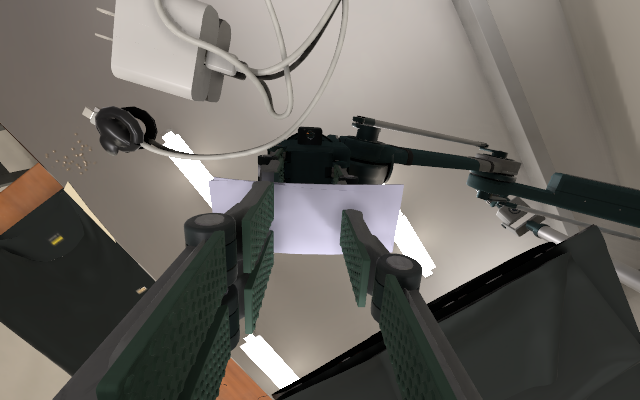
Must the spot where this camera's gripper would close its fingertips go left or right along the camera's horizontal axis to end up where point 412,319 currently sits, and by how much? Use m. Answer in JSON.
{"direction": "right", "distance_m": 0.038}

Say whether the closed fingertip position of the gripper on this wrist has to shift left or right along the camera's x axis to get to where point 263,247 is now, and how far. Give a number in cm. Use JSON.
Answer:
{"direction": "left", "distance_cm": 2.6}

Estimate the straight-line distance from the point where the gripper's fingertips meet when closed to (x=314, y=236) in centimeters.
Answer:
3.8

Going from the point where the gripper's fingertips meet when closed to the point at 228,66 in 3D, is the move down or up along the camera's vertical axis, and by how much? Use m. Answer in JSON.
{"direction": "up", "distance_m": 0.100}

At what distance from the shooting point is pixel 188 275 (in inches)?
3.17

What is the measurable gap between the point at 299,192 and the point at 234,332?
10.0cm

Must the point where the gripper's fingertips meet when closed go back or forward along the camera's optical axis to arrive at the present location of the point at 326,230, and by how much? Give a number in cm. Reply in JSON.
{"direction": "forward", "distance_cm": 3.7}

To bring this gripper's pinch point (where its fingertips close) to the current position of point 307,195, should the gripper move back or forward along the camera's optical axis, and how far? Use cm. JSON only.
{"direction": "forward", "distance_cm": 2.9}

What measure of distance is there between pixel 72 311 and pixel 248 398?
405 millimetres

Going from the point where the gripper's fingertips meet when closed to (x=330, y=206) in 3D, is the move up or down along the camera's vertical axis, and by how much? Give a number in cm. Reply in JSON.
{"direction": "up", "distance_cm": 2.0}

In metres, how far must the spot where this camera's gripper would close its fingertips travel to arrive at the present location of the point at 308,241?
0.039

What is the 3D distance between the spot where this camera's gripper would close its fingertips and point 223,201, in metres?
0.070

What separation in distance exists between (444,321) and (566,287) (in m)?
0.103

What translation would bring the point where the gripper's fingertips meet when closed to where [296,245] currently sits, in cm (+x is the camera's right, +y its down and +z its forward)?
(-1.0, 0.9, 3.9)

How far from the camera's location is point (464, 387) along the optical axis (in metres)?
0.077

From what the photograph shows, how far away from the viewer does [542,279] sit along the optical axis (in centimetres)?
21.9

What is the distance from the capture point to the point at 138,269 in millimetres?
490

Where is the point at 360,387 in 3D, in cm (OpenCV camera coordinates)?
(3.6, 16.7, 25.5)

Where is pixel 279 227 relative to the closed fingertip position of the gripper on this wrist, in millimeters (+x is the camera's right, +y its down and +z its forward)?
(-22, -5, 35)

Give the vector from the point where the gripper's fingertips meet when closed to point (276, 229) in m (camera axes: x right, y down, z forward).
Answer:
(-0.024, -0.003, 0.035)
